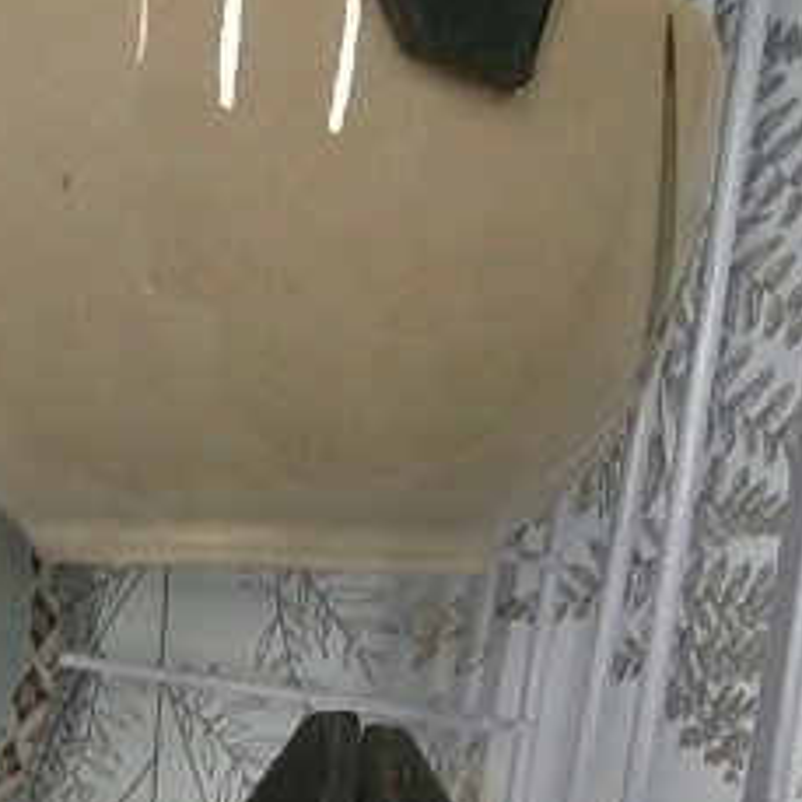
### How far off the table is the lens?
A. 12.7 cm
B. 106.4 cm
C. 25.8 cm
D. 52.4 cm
C. 25.8 cm

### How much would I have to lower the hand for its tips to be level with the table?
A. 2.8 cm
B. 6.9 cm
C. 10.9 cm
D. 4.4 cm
C. 10.9 cm

